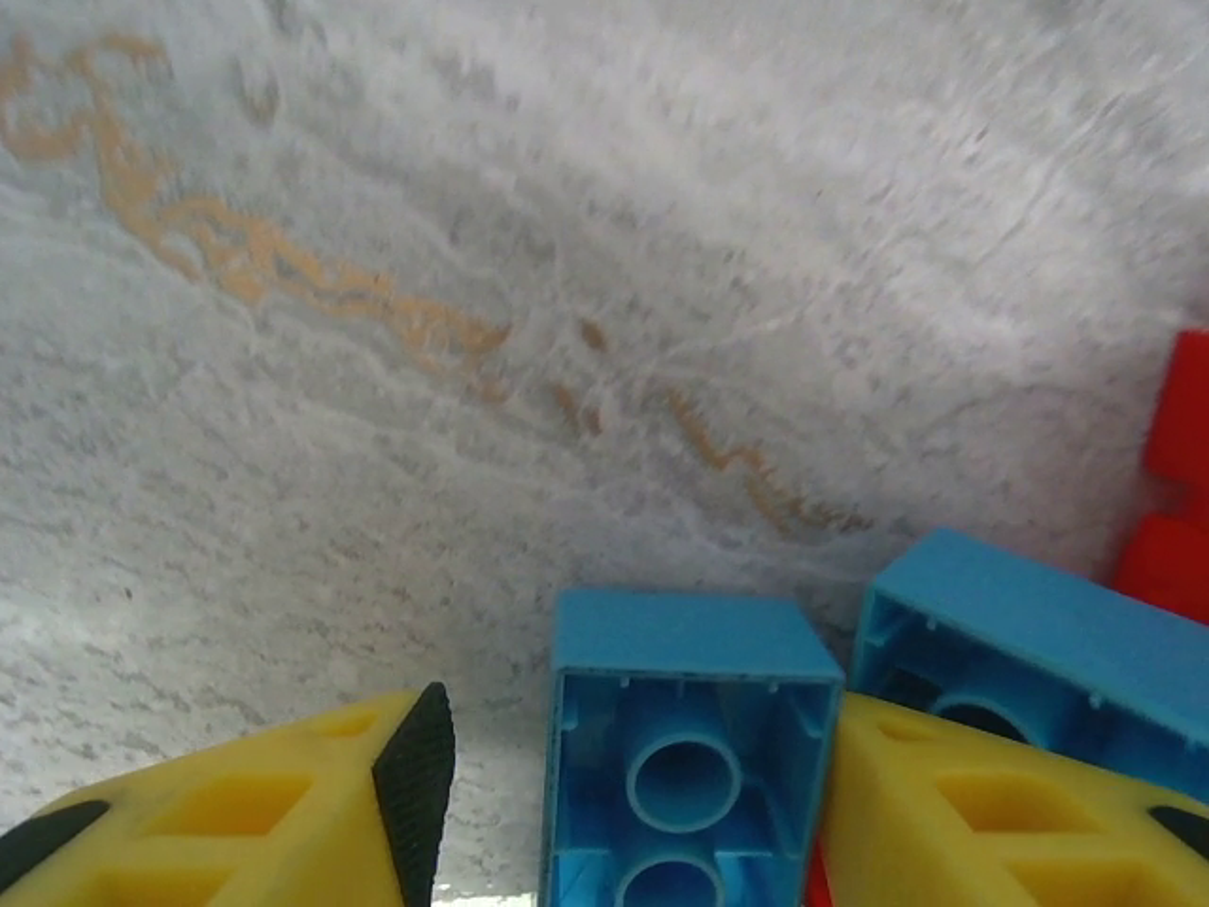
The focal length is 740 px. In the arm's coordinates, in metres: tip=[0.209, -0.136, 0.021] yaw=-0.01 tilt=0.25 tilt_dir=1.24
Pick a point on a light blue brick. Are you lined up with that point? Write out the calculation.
Light blue brick: pixel (690, 662)
Spot straight below the gripper: (624, 733)
Error right in the image ≈ 0.007 m
Error up in the image ≈ 0.015 m
Image right, in the arm's axes = (cos(yaw), sin(yaw)) = (cos(-0.01), sin(-0.01)) = (1.000, -0.010)
Image up, in the arm's axes = (-sin(yaw), cos(yaw)) = (0.010, 1.000)
Move = error right × image right + error up × image up = 0.007 × (1.000, -0.010) + 0.015 × (0.010, 1.000) = (0.007, 0.015) m
Target = tip + move = (0.209, -0.136) + (0.007, 0.015) = (0.216, -0.121) m
Length of the move = √(0.007² + 0.015²) = 0.017 m
Lined up (within 0.02 m)? 0.017 < 0.02, so yes
